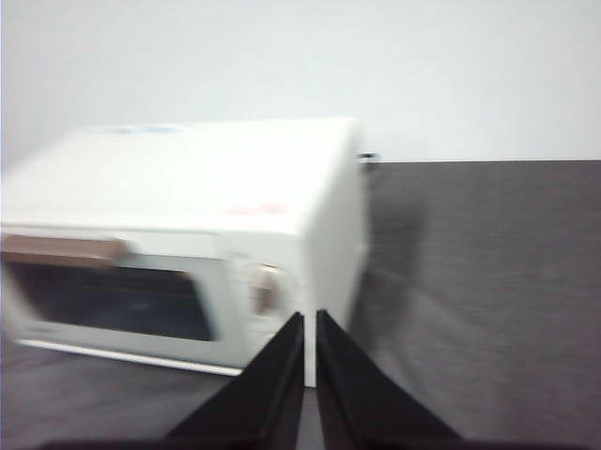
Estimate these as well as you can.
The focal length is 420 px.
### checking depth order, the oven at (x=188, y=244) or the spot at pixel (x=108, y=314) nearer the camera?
The oven at (x=188, y=244)

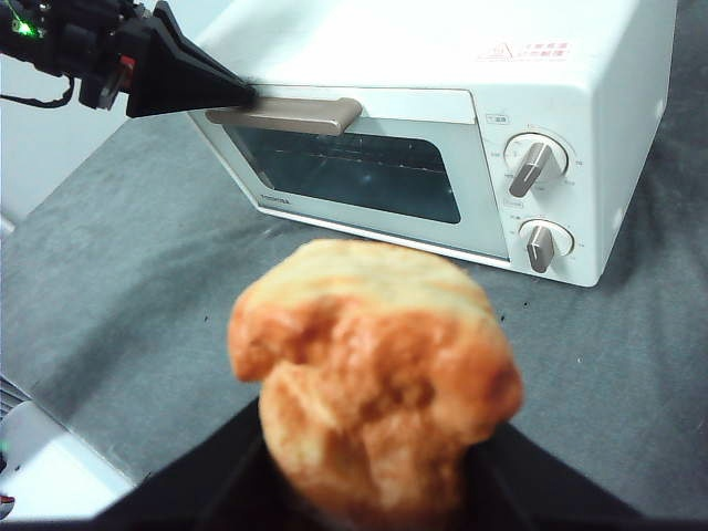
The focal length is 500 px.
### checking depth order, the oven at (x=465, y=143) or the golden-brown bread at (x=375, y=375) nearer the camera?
The golden-brown bread

